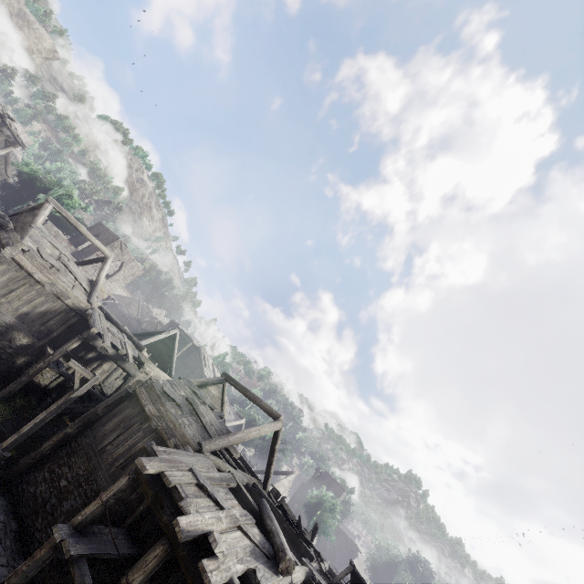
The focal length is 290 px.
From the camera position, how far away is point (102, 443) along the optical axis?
460 inches

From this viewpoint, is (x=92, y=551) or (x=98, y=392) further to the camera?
(x=98, y=392)

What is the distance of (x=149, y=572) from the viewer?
6.95 m

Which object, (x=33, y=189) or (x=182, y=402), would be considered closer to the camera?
(x=182, y=402)

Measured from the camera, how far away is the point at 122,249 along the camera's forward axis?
3659cm

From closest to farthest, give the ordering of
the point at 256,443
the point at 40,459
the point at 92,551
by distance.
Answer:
the point at 92,551 < the point at 40,459 < the point at 256,443

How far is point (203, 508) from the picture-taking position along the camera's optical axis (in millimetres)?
7684

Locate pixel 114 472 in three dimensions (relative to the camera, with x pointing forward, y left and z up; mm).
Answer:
(10906, 6629, -6731)

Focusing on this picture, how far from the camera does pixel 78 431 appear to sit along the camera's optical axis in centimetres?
1232

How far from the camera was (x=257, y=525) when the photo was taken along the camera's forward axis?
10.9 m

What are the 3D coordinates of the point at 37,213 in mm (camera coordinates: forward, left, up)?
(17688, 15394, 4781)

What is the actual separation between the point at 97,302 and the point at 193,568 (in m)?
23.3

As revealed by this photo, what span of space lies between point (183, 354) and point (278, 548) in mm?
40535

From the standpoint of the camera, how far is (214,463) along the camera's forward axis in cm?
1163

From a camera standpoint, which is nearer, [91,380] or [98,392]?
[91,380]

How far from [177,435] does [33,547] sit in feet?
17.6

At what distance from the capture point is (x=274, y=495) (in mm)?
16016

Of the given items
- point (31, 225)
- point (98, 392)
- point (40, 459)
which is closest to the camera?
point (40, 459)

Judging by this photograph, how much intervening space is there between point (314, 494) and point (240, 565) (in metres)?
38.9

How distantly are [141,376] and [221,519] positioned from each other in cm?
1739

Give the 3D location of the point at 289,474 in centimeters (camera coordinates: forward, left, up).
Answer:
(3312, 26, -2065)

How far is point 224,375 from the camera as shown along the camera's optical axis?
711 inches

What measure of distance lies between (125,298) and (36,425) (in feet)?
174
